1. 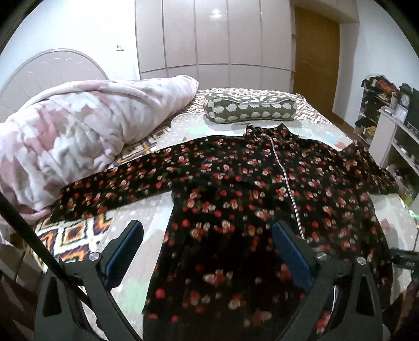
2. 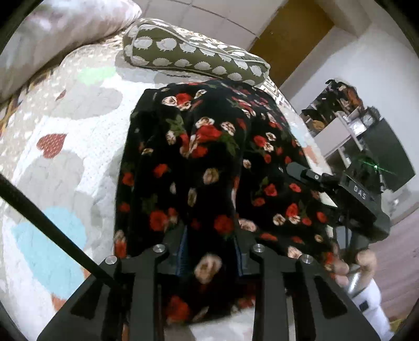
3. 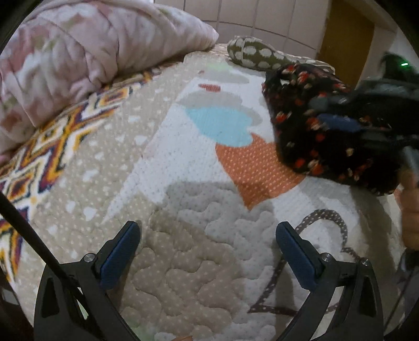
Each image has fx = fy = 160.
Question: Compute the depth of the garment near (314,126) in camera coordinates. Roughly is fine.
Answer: 5 inches

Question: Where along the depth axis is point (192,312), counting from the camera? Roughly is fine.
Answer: 3 inches

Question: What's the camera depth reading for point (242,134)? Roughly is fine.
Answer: 7 inches

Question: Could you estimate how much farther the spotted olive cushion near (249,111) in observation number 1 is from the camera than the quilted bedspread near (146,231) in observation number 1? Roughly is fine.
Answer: 13 inches

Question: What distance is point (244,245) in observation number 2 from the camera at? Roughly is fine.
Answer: 3 inches

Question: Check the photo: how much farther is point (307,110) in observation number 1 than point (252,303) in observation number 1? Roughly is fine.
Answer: 28 inches

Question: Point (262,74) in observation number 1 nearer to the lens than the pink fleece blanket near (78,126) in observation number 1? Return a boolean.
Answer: false

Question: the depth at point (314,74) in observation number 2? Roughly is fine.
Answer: 76 inches

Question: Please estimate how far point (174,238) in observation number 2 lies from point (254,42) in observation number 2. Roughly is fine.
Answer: 112 inches

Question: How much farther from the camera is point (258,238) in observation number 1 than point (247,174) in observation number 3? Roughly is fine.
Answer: 4 inches

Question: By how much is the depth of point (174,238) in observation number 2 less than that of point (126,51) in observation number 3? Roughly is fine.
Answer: 7 inches

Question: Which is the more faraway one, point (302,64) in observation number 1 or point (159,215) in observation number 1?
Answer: point (302,64) in observation number 1

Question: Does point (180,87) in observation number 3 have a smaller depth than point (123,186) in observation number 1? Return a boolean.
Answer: true

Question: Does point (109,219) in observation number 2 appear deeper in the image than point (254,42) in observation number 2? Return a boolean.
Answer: false

